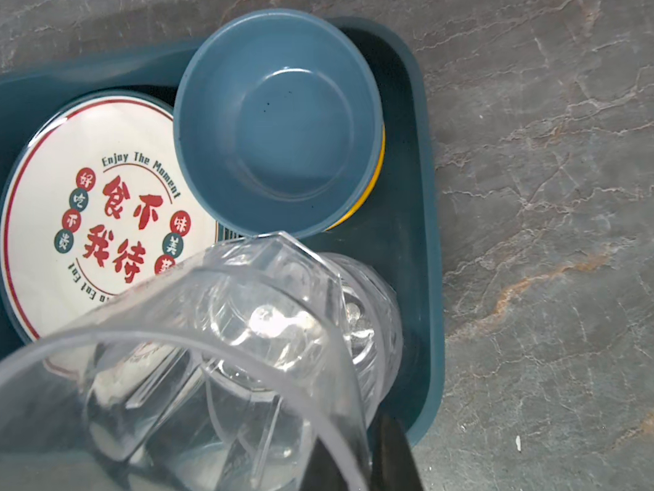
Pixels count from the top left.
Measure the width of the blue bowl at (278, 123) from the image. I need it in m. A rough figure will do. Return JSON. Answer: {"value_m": 0.12}
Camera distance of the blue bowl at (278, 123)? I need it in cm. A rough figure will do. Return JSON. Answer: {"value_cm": 26}
